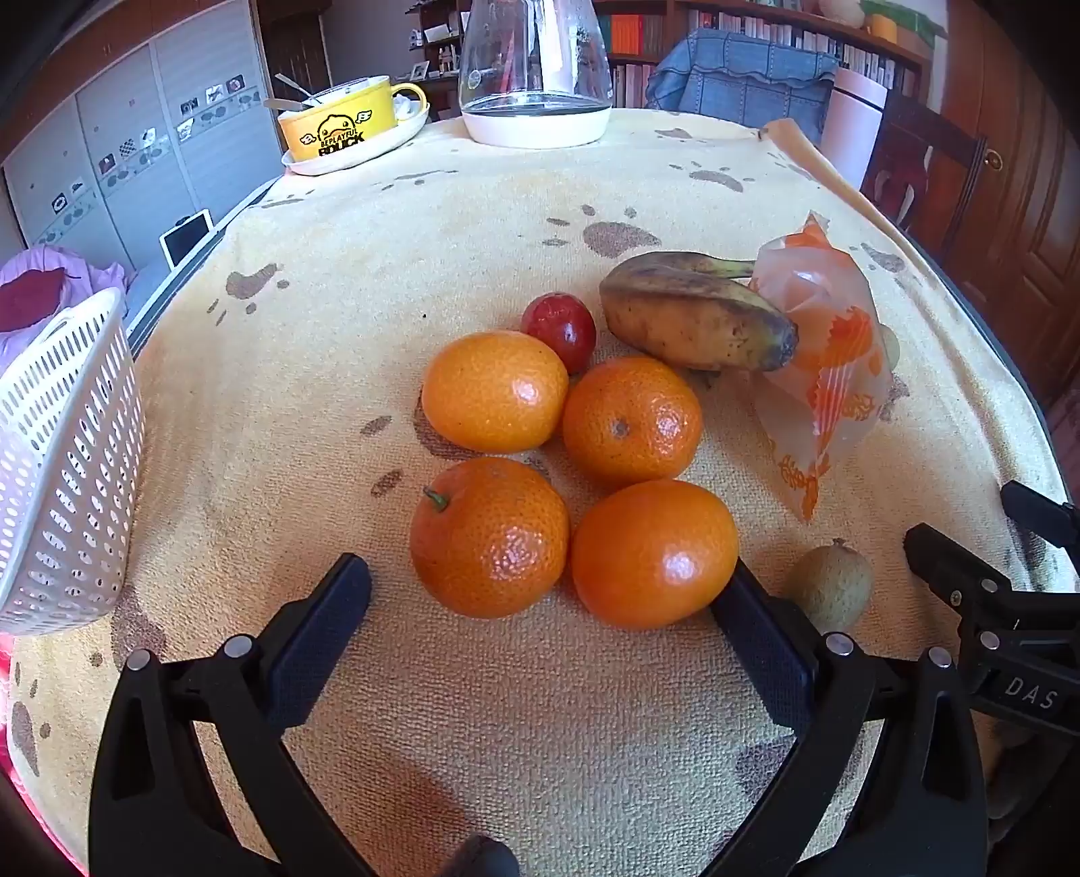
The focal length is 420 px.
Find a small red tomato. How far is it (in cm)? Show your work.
Location: (557, 318)
Edge pixels: (534, 300), (592, 352)
Size in pixels = sqrt((592 - 534)^2 + (352 - 300)^2) = 78 px
Actual size ≈ 2.7 cm
Depth = focal length * actual size / size in pixels = 420 * 2.7 / 78 = 14.5 cm
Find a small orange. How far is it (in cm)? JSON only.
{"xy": [489, 537], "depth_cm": 8.5}
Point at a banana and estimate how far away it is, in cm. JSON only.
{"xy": [680, 309], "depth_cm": 9.5}
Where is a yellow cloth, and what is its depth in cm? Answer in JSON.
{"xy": [605, 750], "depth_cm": 8.1}
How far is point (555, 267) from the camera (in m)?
0.192
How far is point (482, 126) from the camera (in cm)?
30.2
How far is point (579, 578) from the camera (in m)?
0.092
